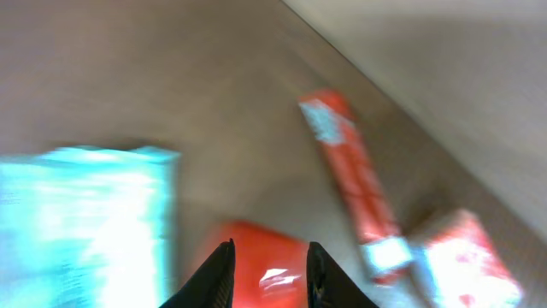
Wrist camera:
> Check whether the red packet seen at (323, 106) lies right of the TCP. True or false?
True.
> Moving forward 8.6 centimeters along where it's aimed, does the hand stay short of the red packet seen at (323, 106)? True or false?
True.
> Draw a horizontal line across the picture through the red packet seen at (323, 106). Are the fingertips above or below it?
Below.
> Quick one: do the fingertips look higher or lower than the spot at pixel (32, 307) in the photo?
Higher.
